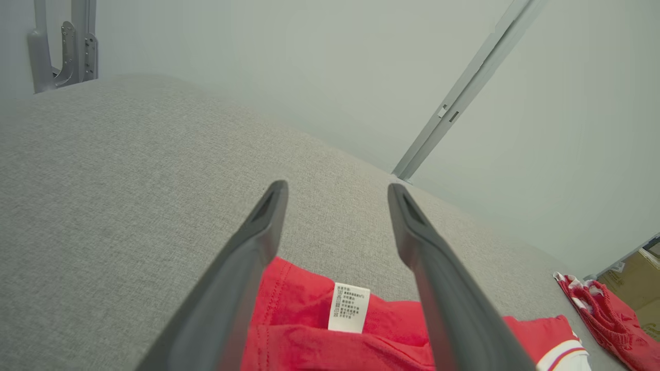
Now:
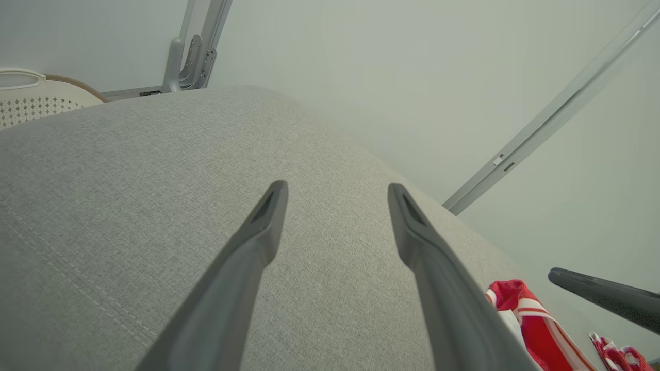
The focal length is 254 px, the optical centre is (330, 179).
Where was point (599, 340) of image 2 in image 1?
[563, 279]
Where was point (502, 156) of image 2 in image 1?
[445, 107]
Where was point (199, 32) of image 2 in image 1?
[68, 18]
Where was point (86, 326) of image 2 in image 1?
out of view
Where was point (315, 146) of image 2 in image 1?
[214, 139]
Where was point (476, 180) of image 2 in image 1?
[423, 137]
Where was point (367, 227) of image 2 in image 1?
[289, 234]
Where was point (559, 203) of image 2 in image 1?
[506, 144]
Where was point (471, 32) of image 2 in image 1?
out of view
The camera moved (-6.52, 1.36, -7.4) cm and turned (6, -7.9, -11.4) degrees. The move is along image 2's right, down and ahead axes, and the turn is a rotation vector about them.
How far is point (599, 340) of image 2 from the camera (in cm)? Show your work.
Match in image 1: (563, 279)
Lens distortion: too large to triangulate
Depth by eye ≈ 42.6 cm
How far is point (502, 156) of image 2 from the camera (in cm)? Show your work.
Match in image 1: (445, 107)
Lens distortion: small
With the camera's turn undone = (445, 107) rotated by (-6, 7.9, 11.4) degrees = (498, 159)
Shift in x = 498 − 502 = -4 px, too small to triangulate
Depth by eye ≈ 71.7 cm
